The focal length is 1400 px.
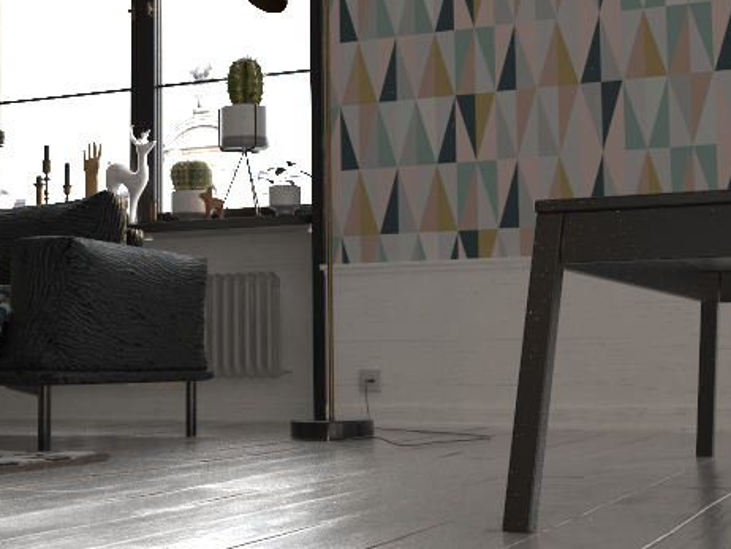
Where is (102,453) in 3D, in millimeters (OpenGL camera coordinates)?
(-636, -432, -3360)

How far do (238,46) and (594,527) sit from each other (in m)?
39.3

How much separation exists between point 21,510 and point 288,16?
38.5 meters

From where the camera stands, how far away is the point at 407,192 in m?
5.14

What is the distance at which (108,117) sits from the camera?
41955 mm

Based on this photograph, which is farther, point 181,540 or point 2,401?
point 2,401

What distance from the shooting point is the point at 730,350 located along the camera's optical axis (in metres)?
4.69

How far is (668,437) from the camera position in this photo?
432 cm

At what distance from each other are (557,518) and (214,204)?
141 inches

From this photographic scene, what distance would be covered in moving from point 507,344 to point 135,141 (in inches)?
69.7

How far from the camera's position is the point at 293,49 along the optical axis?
3974cm

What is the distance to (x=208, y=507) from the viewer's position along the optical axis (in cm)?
228

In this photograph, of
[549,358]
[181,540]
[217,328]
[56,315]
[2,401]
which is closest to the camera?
[181,540]

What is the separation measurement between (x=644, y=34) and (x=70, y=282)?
223 cm

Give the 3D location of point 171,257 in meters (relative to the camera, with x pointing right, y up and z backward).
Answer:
(-0.61, 0.05, -4.36)

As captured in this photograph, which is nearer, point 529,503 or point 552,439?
point 529,503

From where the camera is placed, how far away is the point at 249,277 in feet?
18.3

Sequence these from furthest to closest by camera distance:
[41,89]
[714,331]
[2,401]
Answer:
[41,89]
[2,401]
[714,331]

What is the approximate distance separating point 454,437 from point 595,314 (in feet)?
2.64

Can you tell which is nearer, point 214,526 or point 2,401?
point 214,526

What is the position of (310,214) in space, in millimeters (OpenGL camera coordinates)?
(-207, 227, -5276)

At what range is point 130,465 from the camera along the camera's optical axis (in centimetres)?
318

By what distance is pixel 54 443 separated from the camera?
13.5 ft
